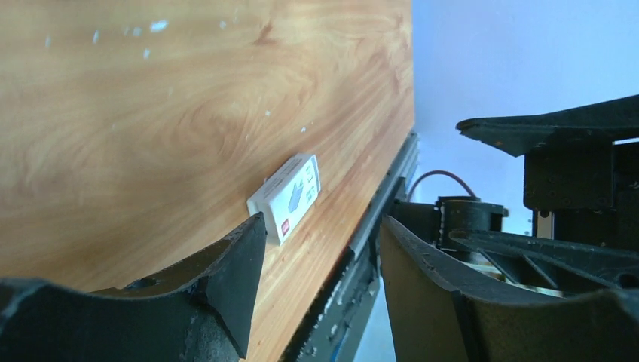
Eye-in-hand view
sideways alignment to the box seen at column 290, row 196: Left by 0.8 inches.
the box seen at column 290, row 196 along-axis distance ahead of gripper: 1.4 inches.
